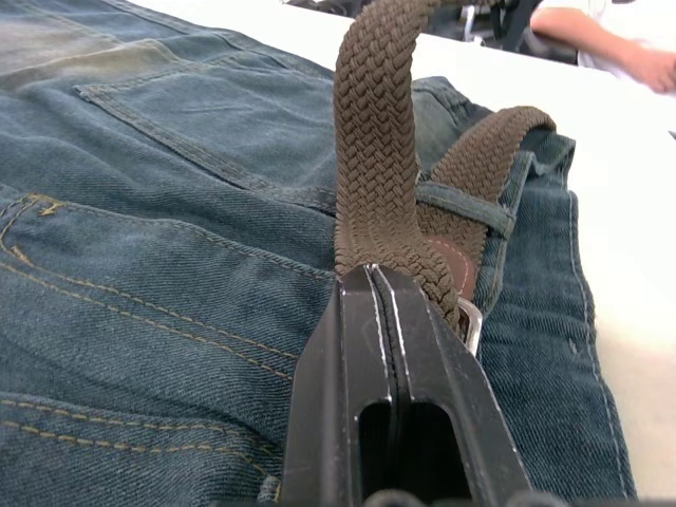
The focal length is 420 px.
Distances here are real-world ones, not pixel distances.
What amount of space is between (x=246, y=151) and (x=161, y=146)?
0.041 metres

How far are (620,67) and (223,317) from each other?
1189 mm

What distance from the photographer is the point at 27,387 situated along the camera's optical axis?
103 mm

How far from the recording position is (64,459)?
93 mm

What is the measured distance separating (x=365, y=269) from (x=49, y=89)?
0.763 feet

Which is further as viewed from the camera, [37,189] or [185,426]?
[37,189]

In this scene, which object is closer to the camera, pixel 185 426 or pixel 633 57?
pixel 185 426

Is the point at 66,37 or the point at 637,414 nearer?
the point at 637,414

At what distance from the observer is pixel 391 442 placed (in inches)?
2.35

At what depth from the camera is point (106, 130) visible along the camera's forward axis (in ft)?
0.637

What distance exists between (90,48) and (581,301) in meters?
0.342

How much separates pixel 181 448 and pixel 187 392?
1.4 cm

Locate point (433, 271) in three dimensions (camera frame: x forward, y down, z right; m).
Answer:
(0.099, 0.004, 0.023)

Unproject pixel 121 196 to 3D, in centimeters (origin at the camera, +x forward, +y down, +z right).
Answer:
(16.0, -2.3, -8.3)

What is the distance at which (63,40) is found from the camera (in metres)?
0.296

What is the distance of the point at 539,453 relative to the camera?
10.7 centimetres

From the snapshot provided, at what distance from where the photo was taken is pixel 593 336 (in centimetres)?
14.3

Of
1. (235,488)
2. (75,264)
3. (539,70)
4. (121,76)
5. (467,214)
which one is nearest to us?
(235,488)

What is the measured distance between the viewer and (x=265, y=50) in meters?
0.339

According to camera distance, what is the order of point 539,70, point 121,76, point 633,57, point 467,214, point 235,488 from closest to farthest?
point 235,488
point 467,214
point 121,76
point 539,70
point 633,57

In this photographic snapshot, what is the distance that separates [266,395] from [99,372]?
0.146 ft

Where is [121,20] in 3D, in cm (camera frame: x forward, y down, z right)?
(35.0, -20.1, -18.3)

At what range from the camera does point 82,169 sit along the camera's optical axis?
16.9cm
